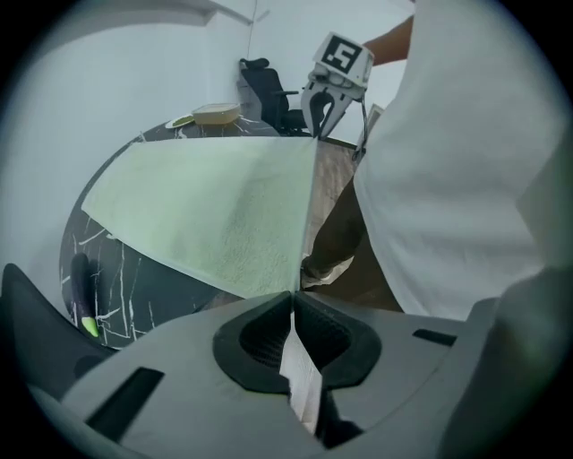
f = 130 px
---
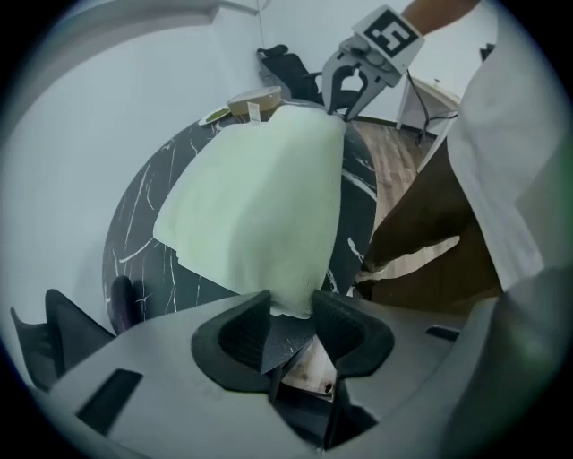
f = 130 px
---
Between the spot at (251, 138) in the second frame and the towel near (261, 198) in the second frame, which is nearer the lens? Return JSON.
{"value": "towel near (261, 198) in the second frame"}
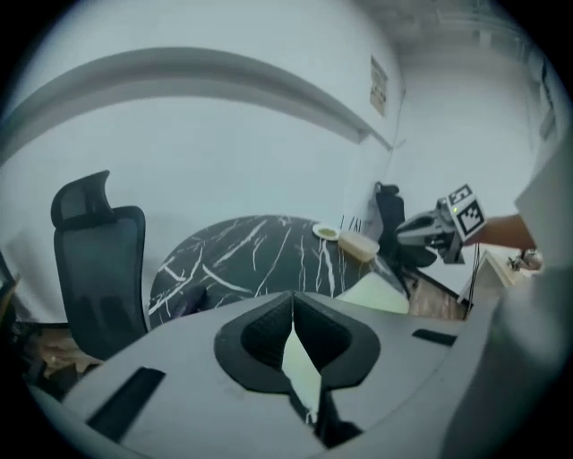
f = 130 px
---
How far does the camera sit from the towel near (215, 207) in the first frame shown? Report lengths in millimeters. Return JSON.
{"value_mm": 188}
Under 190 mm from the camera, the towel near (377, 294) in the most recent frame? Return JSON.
{"value": false}
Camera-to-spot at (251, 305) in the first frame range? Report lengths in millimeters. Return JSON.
{"value_mm": 81}
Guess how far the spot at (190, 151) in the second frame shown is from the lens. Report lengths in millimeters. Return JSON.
{"value_mm": 288}
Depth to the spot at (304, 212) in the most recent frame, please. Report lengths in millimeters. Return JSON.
{"value_mm": 1103}
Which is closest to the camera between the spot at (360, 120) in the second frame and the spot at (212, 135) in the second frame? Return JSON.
{"value": "spot at (212, 135) in the second frame"}
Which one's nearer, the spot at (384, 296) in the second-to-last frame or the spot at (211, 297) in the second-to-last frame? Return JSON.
{"value": "spot at (211, 297) in the second-to-last frame"}
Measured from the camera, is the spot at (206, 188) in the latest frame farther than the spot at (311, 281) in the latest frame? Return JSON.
{"value": true}
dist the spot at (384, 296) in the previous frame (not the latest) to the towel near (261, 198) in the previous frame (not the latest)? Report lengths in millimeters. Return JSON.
{"value_mm": 447}
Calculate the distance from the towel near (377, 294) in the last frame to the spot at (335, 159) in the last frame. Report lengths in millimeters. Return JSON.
{"value_mm": 1061}
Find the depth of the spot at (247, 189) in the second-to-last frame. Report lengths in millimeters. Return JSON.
{"value_mm": 144}
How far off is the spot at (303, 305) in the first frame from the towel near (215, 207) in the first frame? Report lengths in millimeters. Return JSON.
{"value_mm": 178}
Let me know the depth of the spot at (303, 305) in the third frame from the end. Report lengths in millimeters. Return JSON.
{"value_mm": 94}
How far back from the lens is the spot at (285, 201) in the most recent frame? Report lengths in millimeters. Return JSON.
{"value_mm": 949}
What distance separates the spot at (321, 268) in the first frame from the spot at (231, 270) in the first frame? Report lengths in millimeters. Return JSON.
{"value_mm": 586}
